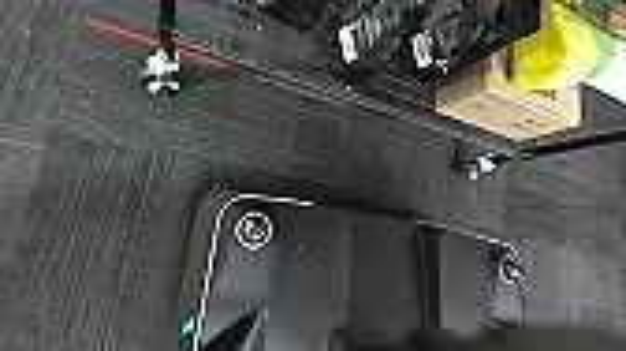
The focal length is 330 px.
<question>If I'm looking through this camera, how far away is the floor seen at 83,214 in centimeters?</question>
<answer>65.4</answer>
<question>Can the camera see the brown cardboard box right now? Yes or no?</question>
<answer>yes</answer>
